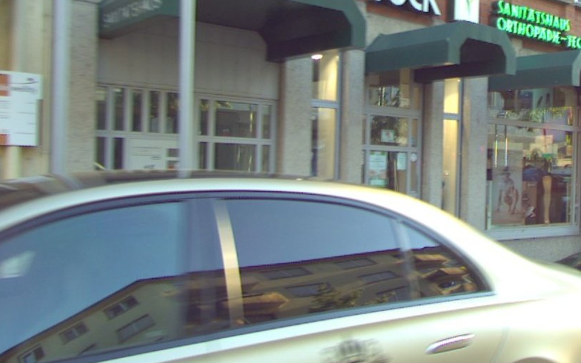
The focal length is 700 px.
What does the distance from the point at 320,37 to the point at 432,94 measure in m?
2.57

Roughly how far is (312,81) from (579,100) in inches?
216

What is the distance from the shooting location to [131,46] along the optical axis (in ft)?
21.6

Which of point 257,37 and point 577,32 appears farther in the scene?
point 577,32

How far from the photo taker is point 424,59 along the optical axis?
24.0ft

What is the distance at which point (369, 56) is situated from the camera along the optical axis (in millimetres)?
8083

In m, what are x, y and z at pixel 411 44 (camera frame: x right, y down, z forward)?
(1.31, -1.42, 7.46)

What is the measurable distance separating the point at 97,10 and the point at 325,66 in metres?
2.97

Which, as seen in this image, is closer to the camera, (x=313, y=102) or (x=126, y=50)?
(x=126, y=50)

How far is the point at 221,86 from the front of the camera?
7.16 m

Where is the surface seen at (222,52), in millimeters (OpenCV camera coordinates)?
(-670, -1256, 7133)

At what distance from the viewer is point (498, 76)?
9.27 meters

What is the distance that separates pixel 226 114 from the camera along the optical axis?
8626 millimetres

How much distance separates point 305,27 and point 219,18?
88cm

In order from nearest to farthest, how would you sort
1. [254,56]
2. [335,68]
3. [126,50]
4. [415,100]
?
[126,50], [254,56], [335,68], [415,100]

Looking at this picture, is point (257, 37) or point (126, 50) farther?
point (257, 37)

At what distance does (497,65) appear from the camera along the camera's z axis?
769 cm

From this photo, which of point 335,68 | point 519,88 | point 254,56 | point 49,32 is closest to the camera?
point 49,32

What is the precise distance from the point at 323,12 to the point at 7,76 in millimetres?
2746

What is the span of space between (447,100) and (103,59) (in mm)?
4924

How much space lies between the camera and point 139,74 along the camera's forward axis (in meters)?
6.66

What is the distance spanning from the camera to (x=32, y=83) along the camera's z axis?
596 cm

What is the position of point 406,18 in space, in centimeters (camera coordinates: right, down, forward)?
(143, -192, 845)
